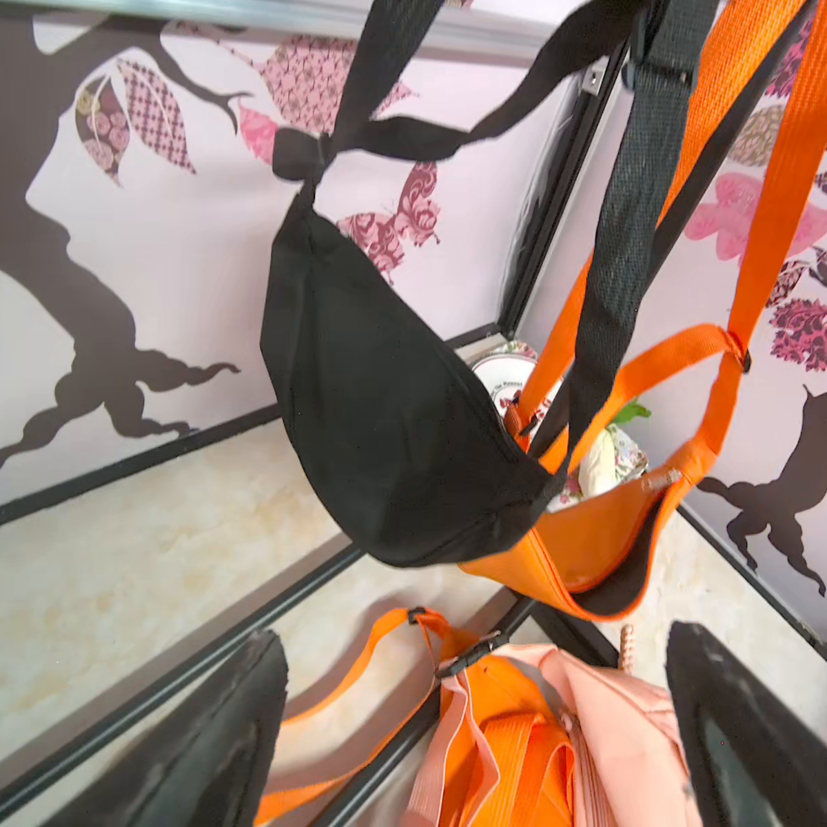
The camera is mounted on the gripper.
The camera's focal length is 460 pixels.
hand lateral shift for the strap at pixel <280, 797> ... Left by 15 centimetres.
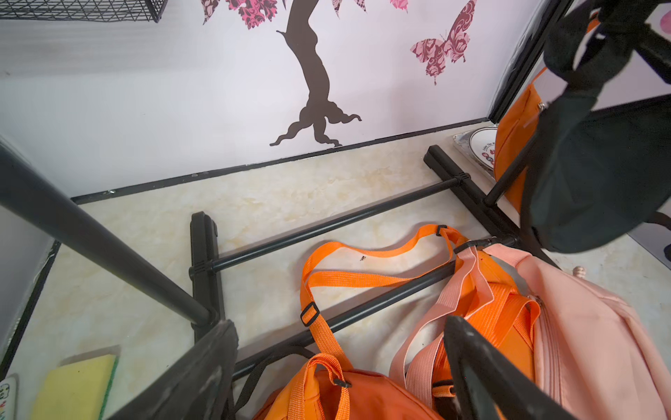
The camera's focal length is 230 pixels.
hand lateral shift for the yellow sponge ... Left by 33 centimetres.
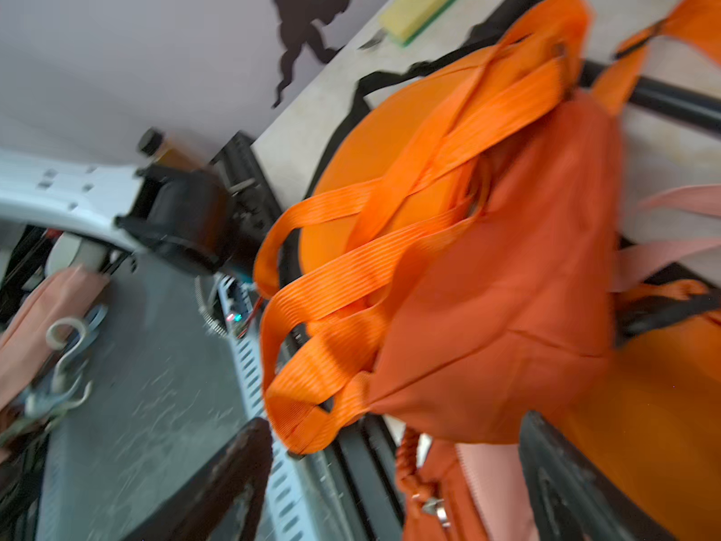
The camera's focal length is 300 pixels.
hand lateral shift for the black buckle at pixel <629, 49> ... Right by 19 centimetres.
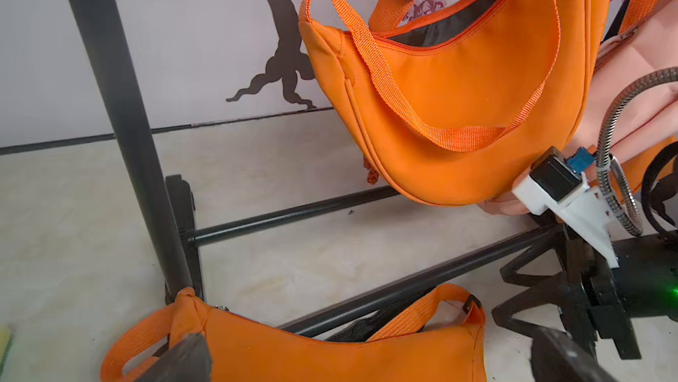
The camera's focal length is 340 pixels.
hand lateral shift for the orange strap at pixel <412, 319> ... Right by 5 centimetres.
